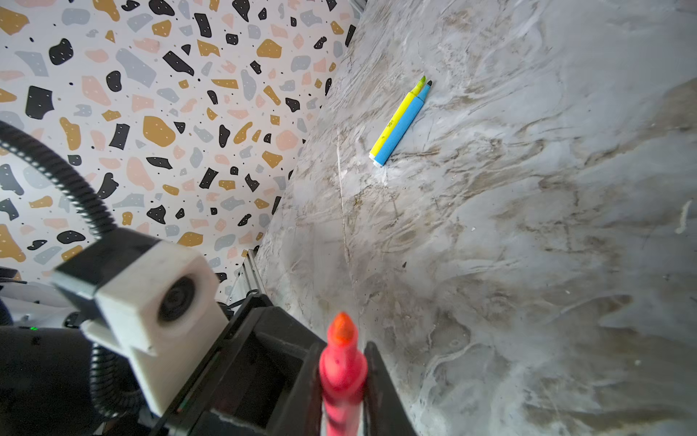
up/down in my cam frame to face the yellow pen at (412,94) Answer: up
Determine if the end effector, advanced 60 cm along its pointing direction, would still be short of the yellow pen at (412,94). Reply YES or NO. Answer: NO
In which lateral direction, left or right, does the yellow pen at (412,94) sit relative to the gripper? Answer: right
How far away is the pink pen at (342,360) from the hand's fingertips (cm)? Answer: 3.2
